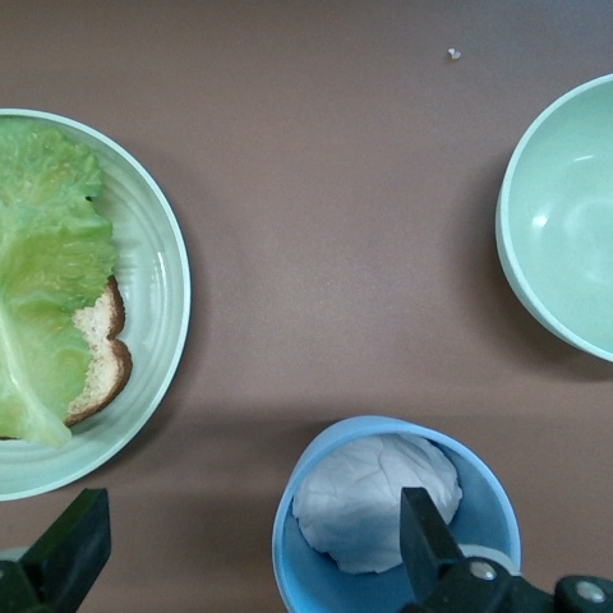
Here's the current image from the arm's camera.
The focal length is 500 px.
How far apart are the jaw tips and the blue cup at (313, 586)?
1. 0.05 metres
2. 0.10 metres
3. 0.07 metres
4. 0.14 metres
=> 1. 0.05 metres
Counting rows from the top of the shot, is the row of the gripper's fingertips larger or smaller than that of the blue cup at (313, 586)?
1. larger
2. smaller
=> 2. smaller
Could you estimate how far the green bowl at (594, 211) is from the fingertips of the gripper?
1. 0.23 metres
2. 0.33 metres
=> 1. 0.23 metres
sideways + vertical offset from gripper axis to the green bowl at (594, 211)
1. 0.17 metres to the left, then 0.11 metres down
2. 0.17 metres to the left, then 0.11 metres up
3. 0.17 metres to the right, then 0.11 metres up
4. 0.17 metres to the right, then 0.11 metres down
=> 3. 0.17 metres to the right, then 0.11 metres up
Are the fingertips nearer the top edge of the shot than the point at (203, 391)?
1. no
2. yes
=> 1. no
